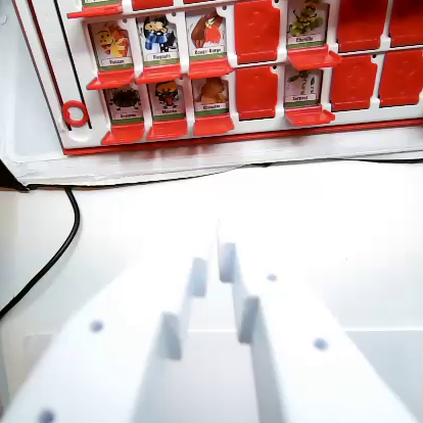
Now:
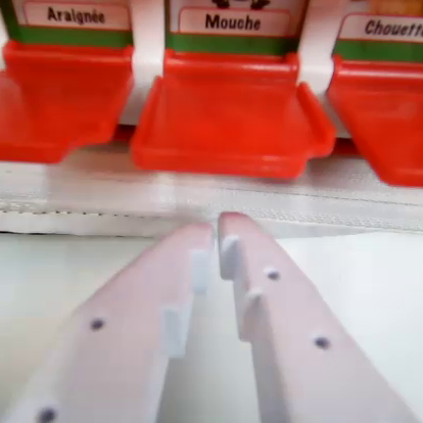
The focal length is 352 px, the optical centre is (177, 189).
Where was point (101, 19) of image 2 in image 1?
[135, 115]
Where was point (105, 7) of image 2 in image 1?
[136, 112]
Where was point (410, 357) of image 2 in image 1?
[252, 210]
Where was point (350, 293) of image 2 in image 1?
[228, 191]
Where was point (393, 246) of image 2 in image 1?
[241, 174]
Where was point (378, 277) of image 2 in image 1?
[237, 185]
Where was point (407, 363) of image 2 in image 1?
[252, 212]
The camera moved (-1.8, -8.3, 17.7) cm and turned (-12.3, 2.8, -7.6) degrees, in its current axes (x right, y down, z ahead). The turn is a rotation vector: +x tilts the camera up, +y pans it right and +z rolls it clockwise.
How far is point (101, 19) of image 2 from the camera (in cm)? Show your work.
Same point in image 1: (135, 115)
Lens distortion: small
With the camera's turn undone = (135, 115) rotated by (12.3, -2.8, 7.6) degrees = (130, 24)
Parallax in x = 130 - 101 = 29 px
Pixels from centre = 130 - 177 = -47 px
Depth = (focal length × move right - pixels from centre × move ahead) / parallax = (352 × (-1.8) - (-47) × 17.7) / 29 = (-633.6 - (-831.9)) / 29 = 198.3 / 29 = 6.8 cm
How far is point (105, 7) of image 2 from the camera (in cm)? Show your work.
Same point in image 1: (136, 112)
Lens distortion: small
With the camera's turn undone = (136, 112) rotated by (12.3, -2.8, 7.6) degrees = (131, 20)
Parallax in x = 131 - 105 = 26 px
Pixels from centre = 131 - 177 = -46 px
Depth = (focal length × move right - pixels from centre × move ahead) / parallax = (352 × (-1.8) - (-46) × 17.7) / 26 = (-633.6 - (-814.2)) / 26 = 180.6 / 26 = 6.9 cm
